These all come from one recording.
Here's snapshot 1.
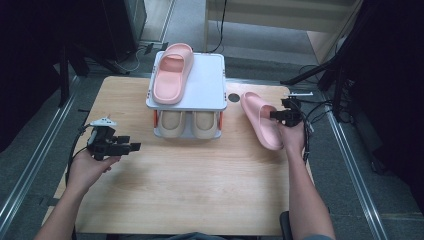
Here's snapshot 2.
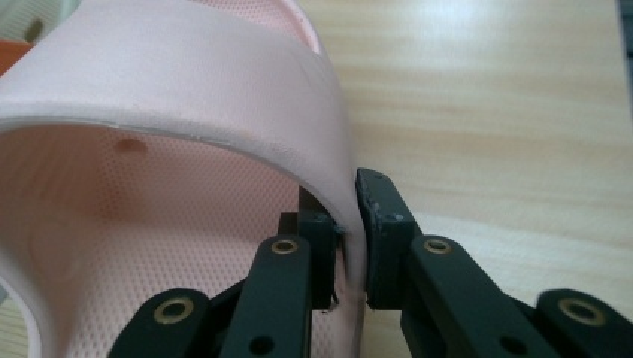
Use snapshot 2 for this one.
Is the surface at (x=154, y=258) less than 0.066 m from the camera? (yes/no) No
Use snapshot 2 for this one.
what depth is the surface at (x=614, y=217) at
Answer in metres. 0.141
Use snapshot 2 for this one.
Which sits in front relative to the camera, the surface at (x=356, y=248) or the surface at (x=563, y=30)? surface at (x=356, y=248)
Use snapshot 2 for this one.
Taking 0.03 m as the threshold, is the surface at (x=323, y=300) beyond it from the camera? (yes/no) Yes
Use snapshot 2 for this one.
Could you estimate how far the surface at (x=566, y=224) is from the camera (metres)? 0.143
